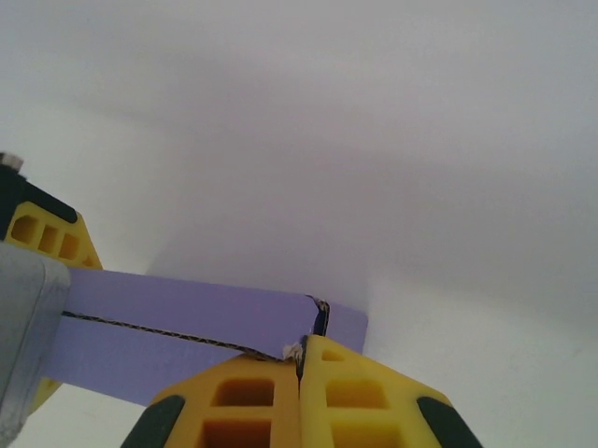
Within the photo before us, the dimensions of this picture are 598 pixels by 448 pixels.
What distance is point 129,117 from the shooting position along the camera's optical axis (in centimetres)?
29.5

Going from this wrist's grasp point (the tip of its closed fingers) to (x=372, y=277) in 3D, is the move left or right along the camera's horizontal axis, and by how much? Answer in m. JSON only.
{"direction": "right", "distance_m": 0.040}

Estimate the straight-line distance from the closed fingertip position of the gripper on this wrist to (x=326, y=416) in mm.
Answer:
35

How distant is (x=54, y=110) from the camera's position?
32.4 centimetres

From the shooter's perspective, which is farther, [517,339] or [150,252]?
[150,252]

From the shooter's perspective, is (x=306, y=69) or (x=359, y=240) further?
(x=306, y=69)

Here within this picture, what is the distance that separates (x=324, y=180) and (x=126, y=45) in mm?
229

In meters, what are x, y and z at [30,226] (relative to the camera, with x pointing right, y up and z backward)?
(-0.117, -0.001, -0.155)

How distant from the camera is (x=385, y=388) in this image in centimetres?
6.7

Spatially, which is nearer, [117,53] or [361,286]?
[361,286]

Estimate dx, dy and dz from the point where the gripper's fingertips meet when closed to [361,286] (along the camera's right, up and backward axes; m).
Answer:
(0.033, 0.000, -0.115)

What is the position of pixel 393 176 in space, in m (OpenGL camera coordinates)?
(0.056, 0.028, -0.219)

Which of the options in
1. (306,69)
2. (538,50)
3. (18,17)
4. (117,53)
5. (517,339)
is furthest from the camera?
(18,17)

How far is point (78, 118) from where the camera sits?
12.30 inches

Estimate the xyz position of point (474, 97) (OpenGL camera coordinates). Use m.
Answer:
(0.103, 0.075, -0.217)

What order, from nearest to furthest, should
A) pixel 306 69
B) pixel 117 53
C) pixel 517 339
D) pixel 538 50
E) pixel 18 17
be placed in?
pixel 517 339 → pixel 538 50 → pixel 306 69 → pixel 117 53 → pixel 18 17

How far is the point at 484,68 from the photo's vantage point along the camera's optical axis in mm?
219

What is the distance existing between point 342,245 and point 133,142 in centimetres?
18.8

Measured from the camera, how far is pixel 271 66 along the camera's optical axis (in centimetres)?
26.6

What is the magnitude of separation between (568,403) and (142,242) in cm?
26.5

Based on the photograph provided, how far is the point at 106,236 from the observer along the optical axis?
271mm

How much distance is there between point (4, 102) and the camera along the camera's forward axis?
0.349 m

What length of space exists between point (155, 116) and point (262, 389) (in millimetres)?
267

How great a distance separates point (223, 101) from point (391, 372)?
0.244 metres

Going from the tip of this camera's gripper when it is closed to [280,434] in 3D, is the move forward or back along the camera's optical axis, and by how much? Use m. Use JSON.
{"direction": "back", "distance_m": 0.039}

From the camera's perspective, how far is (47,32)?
1.168 feet

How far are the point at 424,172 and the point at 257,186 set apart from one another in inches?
4.19
